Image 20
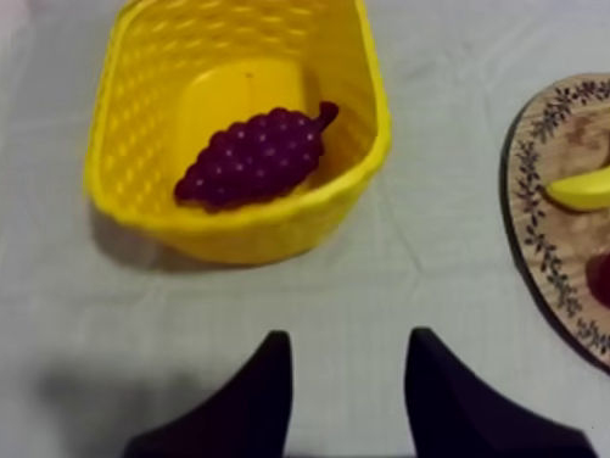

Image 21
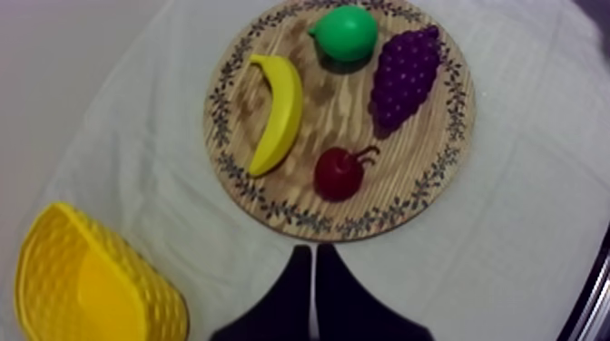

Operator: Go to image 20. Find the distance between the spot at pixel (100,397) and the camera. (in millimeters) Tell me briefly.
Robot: Around 317 mm.
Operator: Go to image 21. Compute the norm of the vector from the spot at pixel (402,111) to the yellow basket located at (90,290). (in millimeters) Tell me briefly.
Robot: About 487 mm, straight-line.
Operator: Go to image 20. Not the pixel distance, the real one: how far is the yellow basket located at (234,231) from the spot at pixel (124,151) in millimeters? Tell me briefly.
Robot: Best guess: 121 mm.
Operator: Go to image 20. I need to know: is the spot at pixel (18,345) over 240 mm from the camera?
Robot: Yes.
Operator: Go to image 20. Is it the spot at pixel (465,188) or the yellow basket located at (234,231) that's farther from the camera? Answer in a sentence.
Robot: It would be the spot at pixel (465,188).
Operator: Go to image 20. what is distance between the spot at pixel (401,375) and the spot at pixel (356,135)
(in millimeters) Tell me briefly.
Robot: roughly 171 mm
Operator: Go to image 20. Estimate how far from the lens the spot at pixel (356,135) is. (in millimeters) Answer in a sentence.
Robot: It's 321 mm away.
